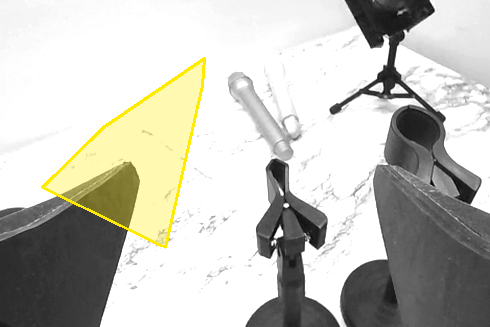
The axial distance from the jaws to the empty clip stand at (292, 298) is 1.2in.
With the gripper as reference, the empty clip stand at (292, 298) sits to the right.
